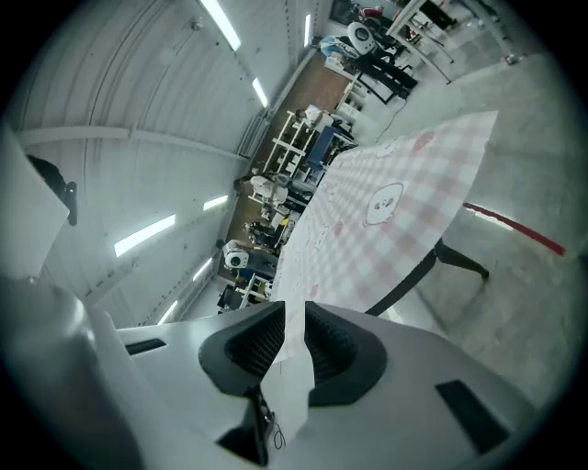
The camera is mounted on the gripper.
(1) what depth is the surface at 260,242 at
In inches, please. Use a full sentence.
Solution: The surface at 260,242 has a depth from the camera of 143.2 in.
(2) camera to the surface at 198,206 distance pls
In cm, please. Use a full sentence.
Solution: The z-distance from the camera to the surface at 198,206 is 333.3 cm.
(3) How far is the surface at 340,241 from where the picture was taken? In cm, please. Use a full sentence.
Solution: Along the camera's viewing axis, the surface at 340,241 is 28.2 cm out.
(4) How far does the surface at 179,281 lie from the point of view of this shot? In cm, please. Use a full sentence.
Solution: The surface at 179,281 appears at a camera distance of 368.9 cm.
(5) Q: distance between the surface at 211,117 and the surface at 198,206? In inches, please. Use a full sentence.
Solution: Taking depth into account, the surface at 211,117 and the surface at 198,206 are 88.8 in apart.
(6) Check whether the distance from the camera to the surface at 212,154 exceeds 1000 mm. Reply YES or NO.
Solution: YES
